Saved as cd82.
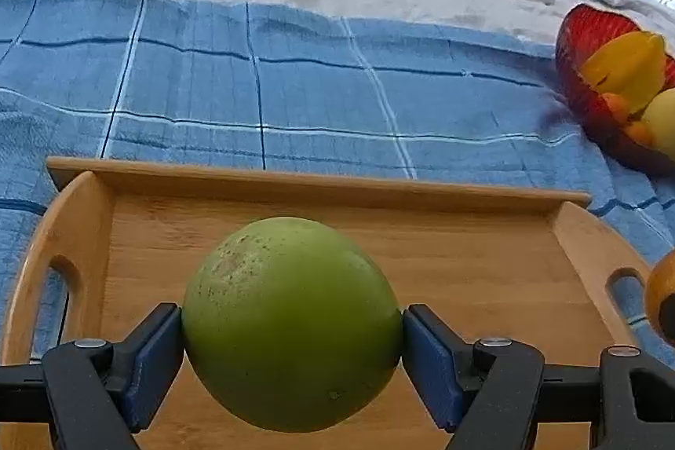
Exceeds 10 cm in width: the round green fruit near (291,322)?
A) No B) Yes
A) No
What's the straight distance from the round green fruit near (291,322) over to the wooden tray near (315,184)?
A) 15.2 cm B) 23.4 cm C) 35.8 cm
B) 23.4 cm
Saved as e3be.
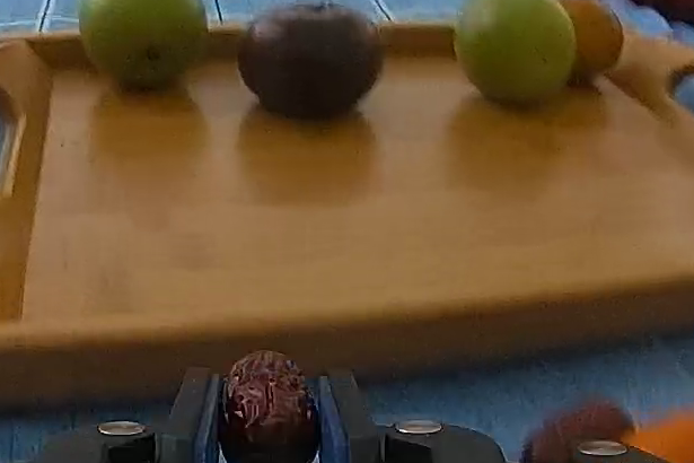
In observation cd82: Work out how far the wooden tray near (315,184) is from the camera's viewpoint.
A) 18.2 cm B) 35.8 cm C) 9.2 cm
B) 35.8 cm
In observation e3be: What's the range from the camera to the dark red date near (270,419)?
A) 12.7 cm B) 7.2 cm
A) 12.7 cm
